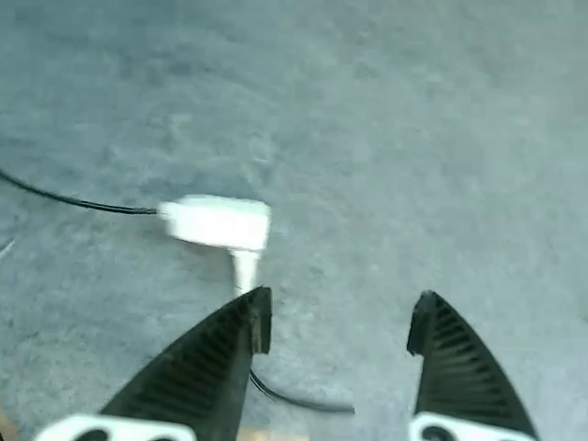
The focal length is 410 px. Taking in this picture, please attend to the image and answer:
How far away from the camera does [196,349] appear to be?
96mm

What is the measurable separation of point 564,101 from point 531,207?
2.38 inches

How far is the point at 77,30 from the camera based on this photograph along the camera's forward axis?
0.218 meters

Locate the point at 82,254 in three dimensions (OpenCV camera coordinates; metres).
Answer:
(-0.132, 0.020, 0.246)

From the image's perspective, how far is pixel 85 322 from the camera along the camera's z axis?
25.6 cm

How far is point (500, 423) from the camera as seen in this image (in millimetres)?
76

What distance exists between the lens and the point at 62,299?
9.94 inches

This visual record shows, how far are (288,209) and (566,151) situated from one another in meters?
0.161

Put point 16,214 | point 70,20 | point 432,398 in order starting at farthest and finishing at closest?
point 16,214 → point 70,20 → point 432,398

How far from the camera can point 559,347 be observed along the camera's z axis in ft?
0.868

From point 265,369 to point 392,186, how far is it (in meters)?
0.141

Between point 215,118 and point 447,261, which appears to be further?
point 447,261

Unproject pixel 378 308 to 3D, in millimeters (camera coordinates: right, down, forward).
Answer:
(46, 54, 257)

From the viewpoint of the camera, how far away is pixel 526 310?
25.8 cm

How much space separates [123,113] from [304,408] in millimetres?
212

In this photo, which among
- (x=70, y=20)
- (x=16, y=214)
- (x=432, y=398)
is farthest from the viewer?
(x=16, y=214)

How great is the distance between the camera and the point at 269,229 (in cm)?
24.4

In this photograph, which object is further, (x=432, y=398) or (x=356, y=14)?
(x=356, y=14)

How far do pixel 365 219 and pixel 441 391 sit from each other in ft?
0.532

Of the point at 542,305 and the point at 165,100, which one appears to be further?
the point at 542,305

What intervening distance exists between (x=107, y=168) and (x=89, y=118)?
2.8 cm

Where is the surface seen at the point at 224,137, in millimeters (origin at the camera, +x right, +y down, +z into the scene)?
(-45, -47, 231)

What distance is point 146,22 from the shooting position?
0.714 feet
